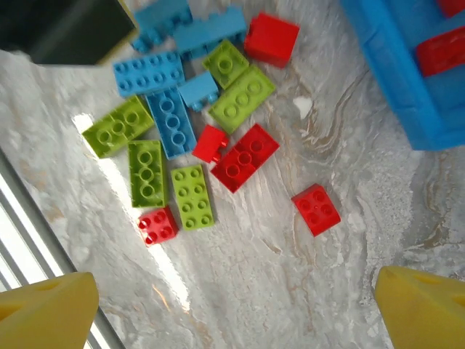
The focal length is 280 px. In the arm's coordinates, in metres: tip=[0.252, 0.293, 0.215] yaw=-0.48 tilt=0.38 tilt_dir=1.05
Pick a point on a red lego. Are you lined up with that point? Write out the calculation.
Red lego: pixel (314, 203)
Spot straight below the gripper: (232, 197)
Gap right in the picture: about 0.080 m
Gap up in the picture: about -0.006 m
Picture right, in the arm's axes = (cos(yaw), sin(yaw)) = (cos(-0.48), sin(-0.48)) = (0.887, -0.462)
Picture up, in the arm's axes = (-sin(yaw), cos(yaw)) = (0.462, 0.887)
Move = gap right * picture right + gap up * picture up = 0.080 * (0.887, -0.462) + (-0.006) * (0.462, 0.887) = (0.068, -0.042) m
Target = tip + move = (0.252, 0.293) + (0.068, -0.042) = (0.320, 0.251) m
Length of the move = sqrt(0.068^2 + (-0.042)^2) = 0.080 m
Lined up (within 0.02 m)? 0.080 >= 0.02, so no
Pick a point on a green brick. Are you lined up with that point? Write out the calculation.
Green brick: pixel (189, 185)
Spot straight below the gripper: (232, 197)
Gap right in the picture: about -0.041 m
Gap up in the picture: about 0.015 m
Picture right, in the arm's axes = (cos(yaw), sin(yaw)) = (cos(-0.48), sin(-0.48)) = (0.887, -0.462)
Picture up, in the arm's axes = (-sin(yaw), cos(yaw)) = (0.462, 0.887)
Move = gap right * picture right + gap up * picture up = -0.041 * (0.887, -0.462) + 0.015 * (0.462, 0.887) = (-0.029, 0.032) m
Target = tip + move = (0.252, 0.293) + (-0.029, 0.032) = (0.223, 0.325) m
Length of the move = sqrt((-0.029)^2 + 0.032^2) = 0.043 m
Lined up (within 0.02 m)? 0.043 >= 0.02, so no
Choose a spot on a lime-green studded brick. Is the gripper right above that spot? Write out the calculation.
Lime-green studded brick: pixel (129, 120)
Spot straight below the gripper: (232, 197)
Gap right in the picture: about -0.096 m
Gap up in the picture: about 0.078 m
Picture right, in the arm's axes = (cos(yaw), sin(yaw)) = (cos(-0.48), sin(-0.48)) = (0.887, -0.462)
Picture up, in the arm's axes = (-sin(yaw), cos(yaw)) = (0.462, 0.887)
Move = gap right * picture right + gap up * picture up = -0.096 * (0.887, -0.462) + 0.078 * (0.462, 0.887) = (-0.049, 0.114) m
Target = tip + move = (0.252, 0.293) + (-0.049, 0.114) = (0.203, 0.407) m
Length of the move = sqrt((-0.049)^2 + 0.114^2) = 0.124 m
Lined up (within 0.02 m)? 0.124 >= 0.02, so no
